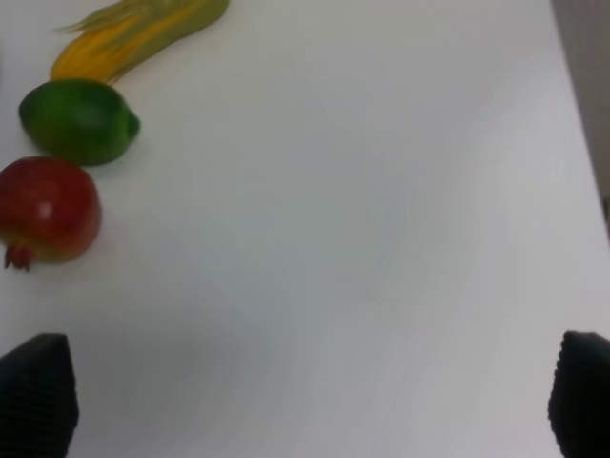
hey which is further back, point (562,270) or point (530,20)
Point (530,20)
hey which is further back, point (143,337) or point (585,382)
Point (143,337)
hey which is further back, point (558,31) or point (244,404)
Point (558,31)
